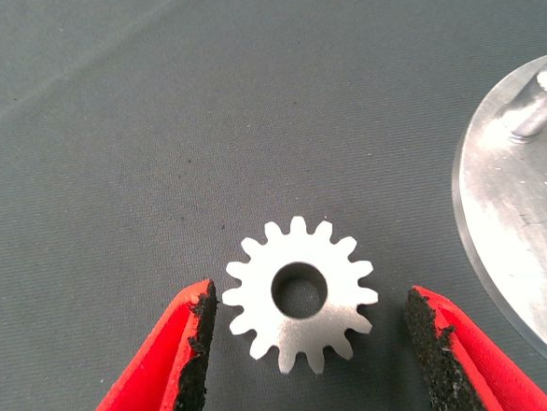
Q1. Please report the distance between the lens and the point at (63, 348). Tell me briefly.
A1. The depth of the point at (63, 348) is 11.6 cm.

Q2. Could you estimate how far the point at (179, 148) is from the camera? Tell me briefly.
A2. Looking through the camera, the point at (179, 148) is about 14.0 cm away.

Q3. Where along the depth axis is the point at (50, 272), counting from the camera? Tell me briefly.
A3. From where the picture was taken, the point at (50, 272) is about 12.5 cm away.

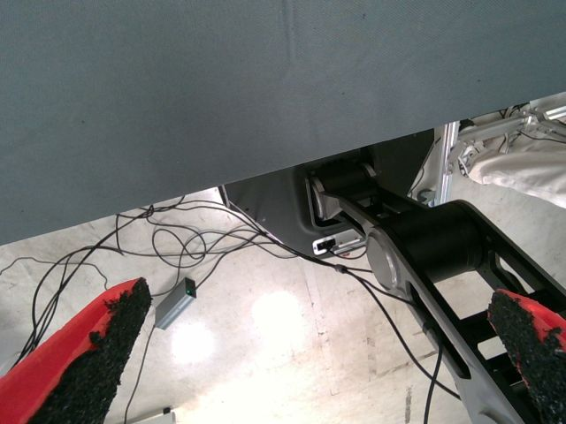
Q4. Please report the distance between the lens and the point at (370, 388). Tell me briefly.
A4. The depth of the point at (370, 388) is 220.4 cm.

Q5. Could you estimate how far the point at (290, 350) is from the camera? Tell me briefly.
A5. Looking through the camera, the point at (290, 350) is about 175.8 cm away.

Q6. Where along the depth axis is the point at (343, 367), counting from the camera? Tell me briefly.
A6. From where the picture was taken, the point at (343, 367) is about 198.8 cm away.

